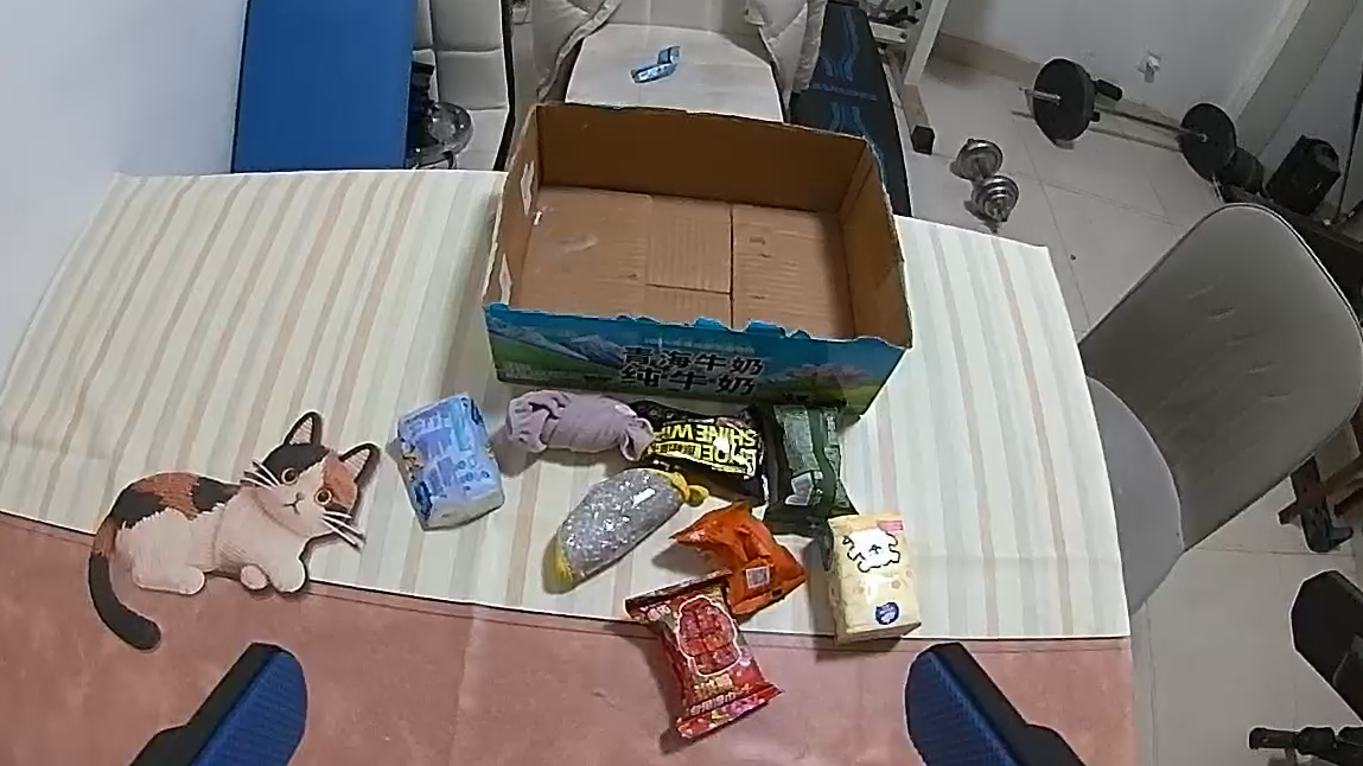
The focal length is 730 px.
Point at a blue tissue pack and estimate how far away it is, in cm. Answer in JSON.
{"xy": [447, 460], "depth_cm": 56.5}
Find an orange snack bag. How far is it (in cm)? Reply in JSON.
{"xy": [743, 554], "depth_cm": 54.1}
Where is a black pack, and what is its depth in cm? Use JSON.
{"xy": [706, 444], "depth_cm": 59.3}
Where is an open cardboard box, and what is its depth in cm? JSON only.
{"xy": [693, 244], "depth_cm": 72.8}
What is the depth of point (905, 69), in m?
2.030
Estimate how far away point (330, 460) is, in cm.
59.5
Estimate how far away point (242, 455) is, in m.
0.594
